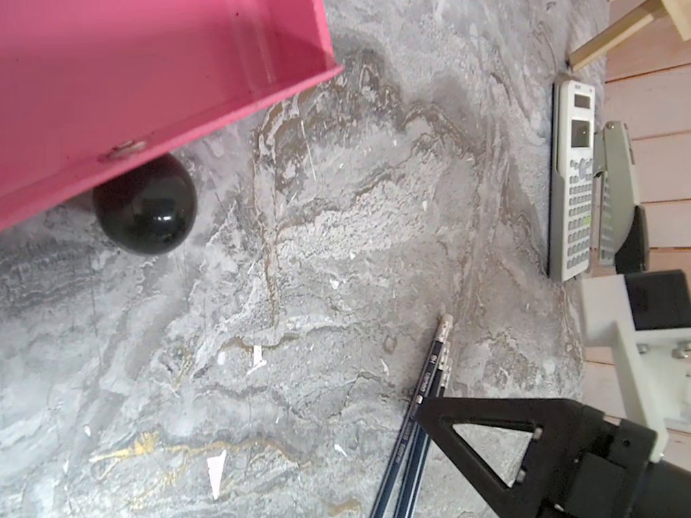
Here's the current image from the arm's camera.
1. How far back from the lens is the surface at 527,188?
That's 42.9cm.
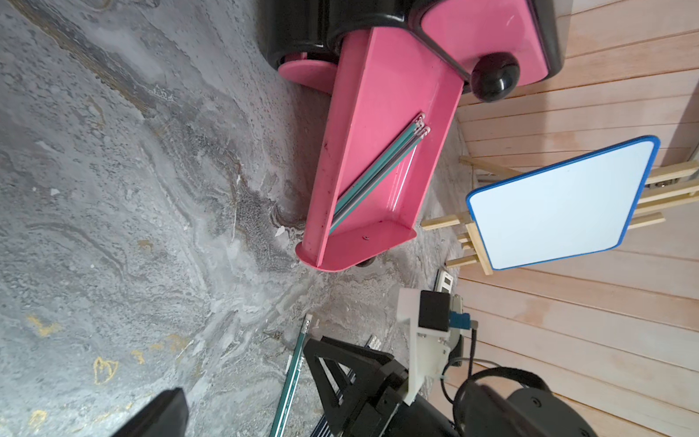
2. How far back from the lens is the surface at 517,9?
That's 16.4cm.
